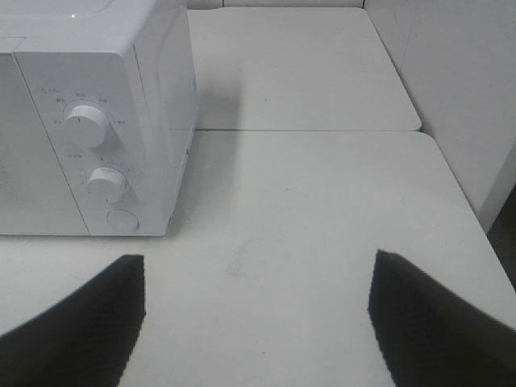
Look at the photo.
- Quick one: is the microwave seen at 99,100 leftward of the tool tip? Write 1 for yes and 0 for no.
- 1
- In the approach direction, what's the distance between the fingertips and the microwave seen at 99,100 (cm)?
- About 26.7 centimetres
